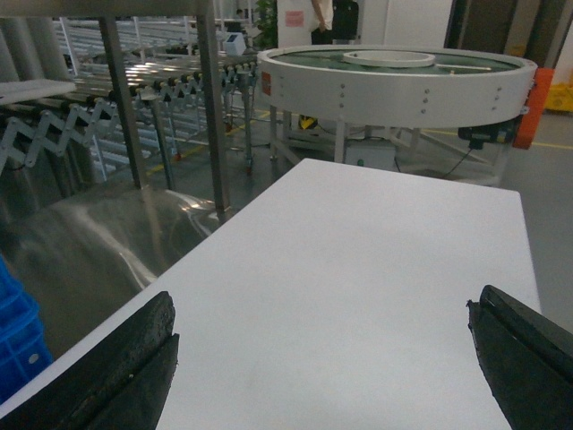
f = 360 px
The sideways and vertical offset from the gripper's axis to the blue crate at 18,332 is 12 inches left and 9 inches down.
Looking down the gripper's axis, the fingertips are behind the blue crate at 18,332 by 8 inches.
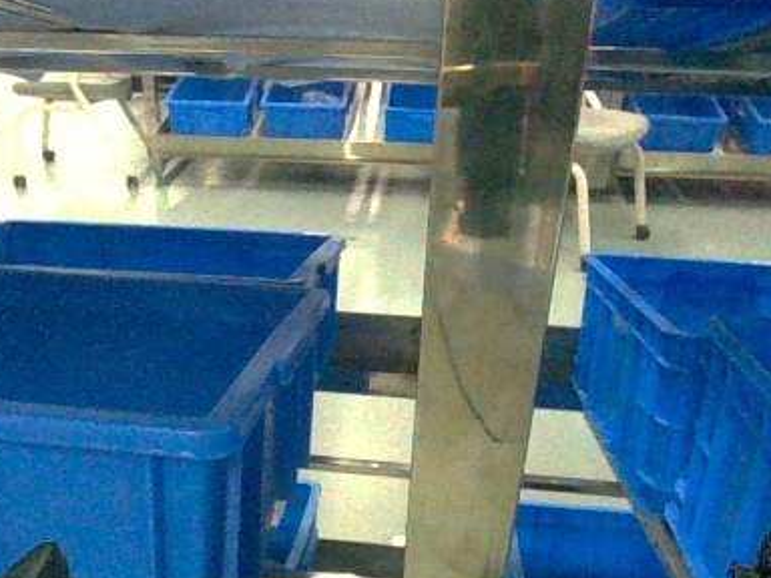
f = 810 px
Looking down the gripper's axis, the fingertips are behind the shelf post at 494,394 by 6 inches.
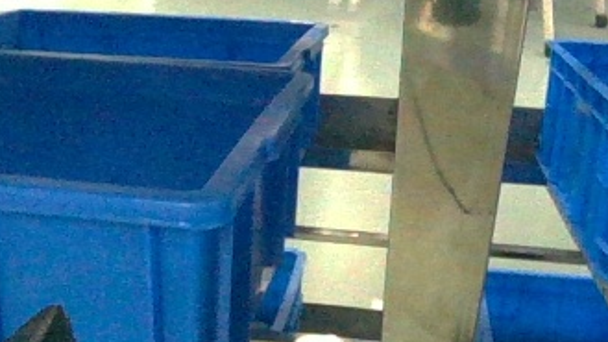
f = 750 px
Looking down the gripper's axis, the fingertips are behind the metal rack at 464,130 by 6 inches.
